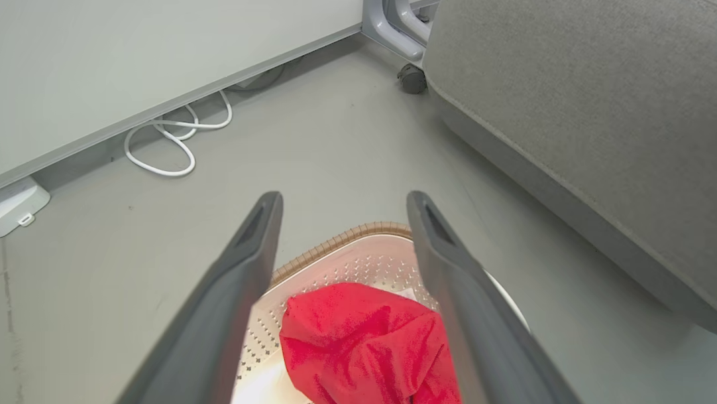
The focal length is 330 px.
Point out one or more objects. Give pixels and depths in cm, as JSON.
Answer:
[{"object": "garment", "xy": [368, 354], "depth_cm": 30.2}, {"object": "caster", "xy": [411, 75], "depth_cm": 64.8}]

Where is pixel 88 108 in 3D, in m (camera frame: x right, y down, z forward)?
(-0.390, -0.134, 0.441)

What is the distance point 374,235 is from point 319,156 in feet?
0.92

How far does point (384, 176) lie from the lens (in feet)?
1.81

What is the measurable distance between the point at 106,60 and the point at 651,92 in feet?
2.08

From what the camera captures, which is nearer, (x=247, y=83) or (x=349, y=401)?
(x=349, y=401)

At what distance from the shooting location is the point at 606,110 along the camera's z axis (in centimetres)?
31.9

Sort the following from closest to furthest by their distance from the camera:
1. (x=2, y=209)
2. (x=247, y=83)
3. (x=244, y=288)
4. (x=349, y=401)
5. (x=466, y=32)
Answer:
1. (x=244, y=288)
2. (x=349, y=401)
3. (x=466, y=32)
4. (x=2, y=209)
5. (x=247, y=83)

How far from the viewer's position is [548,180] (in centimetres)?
42.2

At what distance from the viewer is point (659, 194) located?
1.039 feet

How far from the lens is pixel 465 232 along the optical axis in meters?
0.50

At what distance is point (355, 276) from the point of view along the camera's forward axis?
0.37m

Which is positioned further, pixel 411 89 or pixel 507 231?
pixel 411 89

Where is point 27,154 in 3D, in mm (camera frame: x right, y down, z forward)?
(-471, -65, 429)

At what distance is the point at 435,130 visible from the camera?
24.27 inches

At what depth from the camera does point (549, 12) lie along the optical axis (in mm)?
319

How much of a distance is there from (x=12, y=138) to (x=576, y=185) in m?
0.73

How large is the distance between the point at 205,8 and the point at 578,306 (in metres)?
0.68
